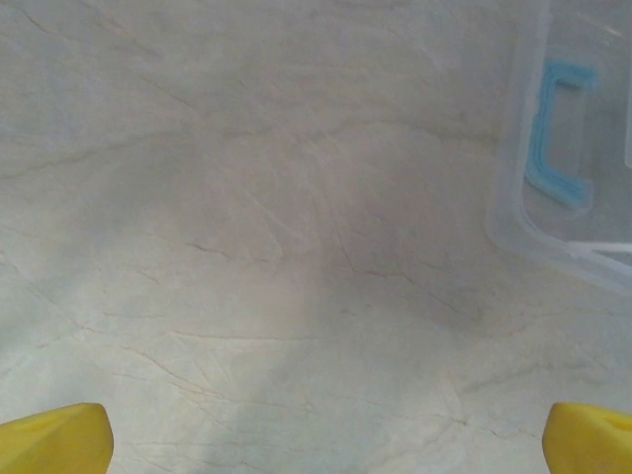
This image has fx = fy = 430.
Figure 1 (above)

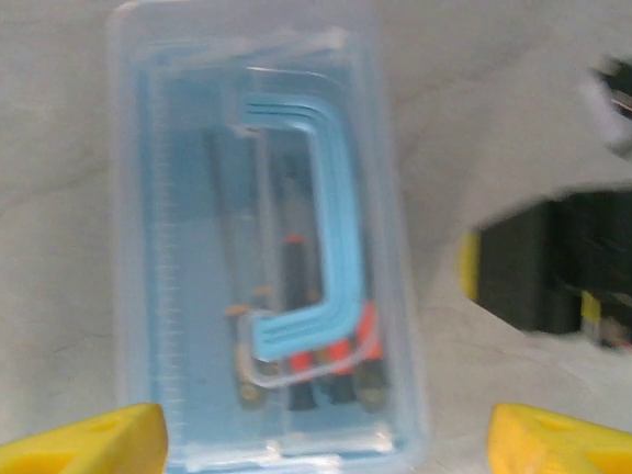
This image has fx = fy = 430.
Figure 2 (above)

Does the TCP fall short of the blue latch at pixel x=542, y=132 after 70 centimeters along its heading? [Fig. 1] No
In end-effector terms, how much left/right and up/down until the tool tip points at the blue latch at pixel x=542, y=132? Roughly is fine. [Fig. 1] Right by 18 centimeters, then up by 2 centimeters
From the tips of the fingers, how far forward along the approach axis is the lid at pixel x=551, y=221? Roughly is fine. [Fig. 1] Around 24 centimeters
